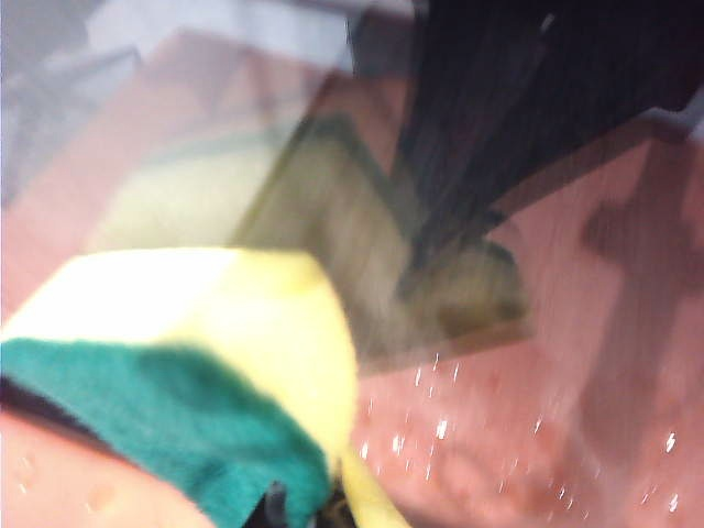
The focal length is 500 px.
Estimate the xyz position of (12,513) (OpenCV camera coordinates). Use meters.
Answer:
(-0.267, 0.194, 0.384)

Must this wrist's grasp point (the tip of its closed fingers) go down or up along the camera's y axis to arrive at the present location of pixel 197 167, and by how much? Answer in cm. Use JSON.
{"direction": "up", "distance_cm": 14.5}

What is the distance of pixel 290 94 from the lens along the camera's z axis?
631 mm

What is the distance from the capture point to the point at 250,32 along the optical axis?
69.9 cm

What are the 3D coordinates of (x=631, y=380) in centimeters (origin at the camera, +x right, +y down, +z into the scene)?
(23.7, 10.2, 43.6)

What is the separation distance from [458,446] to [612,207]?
0.308 metres

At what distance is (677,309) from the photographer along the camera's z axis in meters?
0.471

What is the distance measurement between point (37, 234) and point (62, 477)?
0.258 meters

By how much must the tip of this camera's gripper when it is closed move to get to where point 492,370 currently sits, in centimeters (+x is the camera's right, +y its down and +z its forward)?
(12.7, 5.8, 34.7)

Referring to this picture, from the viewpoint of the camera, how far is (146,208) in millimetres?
541

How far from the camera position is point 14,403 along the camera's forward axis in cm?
43.3

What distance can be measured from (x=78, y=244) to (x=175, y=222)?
9.8cm

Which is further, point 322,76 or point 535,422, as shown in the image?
point 322,76

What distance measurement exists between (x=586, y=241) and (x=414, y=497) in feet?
0.998

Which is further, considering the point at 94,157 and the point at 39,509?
the point at 94,157

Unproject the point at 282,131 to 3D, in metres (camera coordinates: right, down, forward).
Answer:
(-0.091, -0.156, 0.596)

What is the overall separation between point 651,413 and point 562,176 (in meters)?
0.261

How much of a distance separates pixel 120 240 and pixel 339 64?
35.3cm

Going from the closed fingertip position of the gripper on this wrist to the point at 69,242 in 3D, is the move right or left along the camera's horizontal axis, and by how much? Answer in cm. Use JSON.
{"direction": "left", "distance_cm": 28.9}

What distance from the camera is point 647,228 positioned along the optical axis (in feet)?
1.704

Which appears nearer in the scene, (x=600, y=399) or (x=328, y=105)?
(x=600, y=399)

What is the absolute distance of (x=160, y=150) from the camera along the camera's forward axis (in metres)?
0.587

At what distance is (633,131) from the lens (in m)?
0.592

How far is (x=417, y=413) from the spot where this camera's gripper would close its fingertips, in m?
0.345

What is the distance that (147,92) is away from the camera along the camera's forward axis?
64.0 cm
